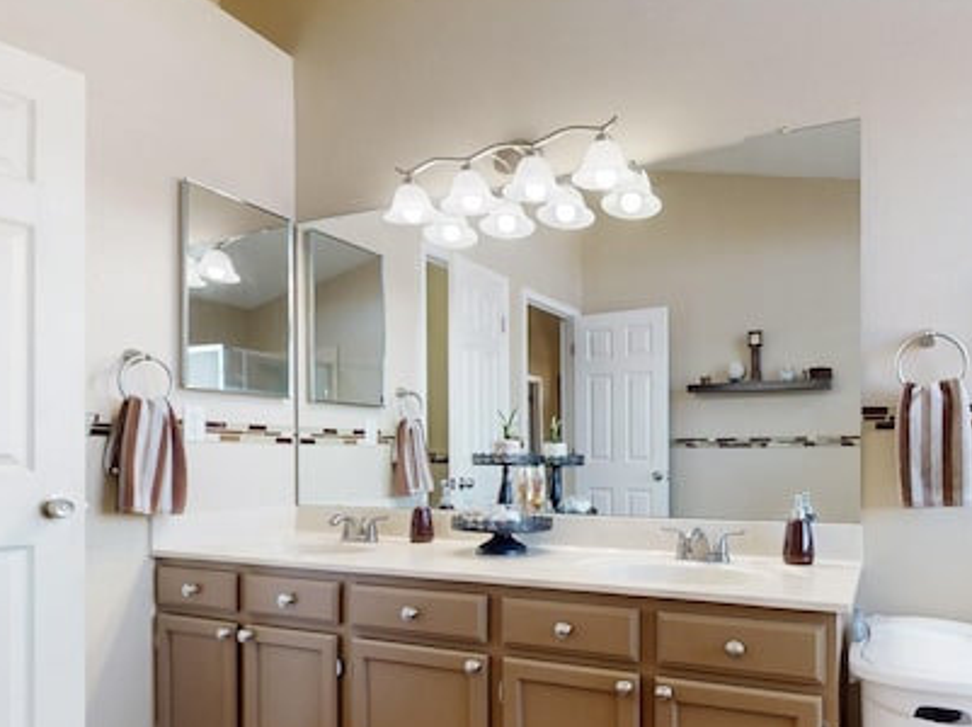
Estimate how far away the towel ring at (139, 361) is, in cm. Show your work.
Edges: (115, 373), (173, 374)
Physical span ≈ 17.9 cm
Apparent span = √((173 - 115)² + (374 - 373)²) = 58 px
Focal length ≈ 780 px
Distance from the camera = focal length × physical span / apparent span = 780 × 17.9 / 58 = 240.7 cm
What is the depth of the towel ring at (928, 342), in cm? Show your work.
Edges: (894, 358), (970, 358)
Physical span ≈ 19.3 cm
Apparent span = 970 - 894 = 76 px
Distance from the camera = focal length × physical span / apparent span = 780 × 19.3 / 76 = 198.1 cm
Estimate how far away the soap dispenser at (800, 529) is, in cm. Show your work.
Edges: (799, 493), (798, 565)
Physical span ≈ 19.1 cm
Apparent span = √((799 - 798)² + (565 - 493)²) = 72 px
Distance from the camera = focal length × physical span / apparent span = 780 × 19.1 / 72 = 206.9 cm
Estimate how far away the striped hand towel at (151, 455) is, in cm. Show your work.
Edges: (146, 397), (146, 516)
Physical span ≈ 35.4 cm
Apparent span = 516 - 397 = 119 px
Distance from the camera = focal length × physical span / apparent span = 780 × 35.4 / 119 = 232.0 cm
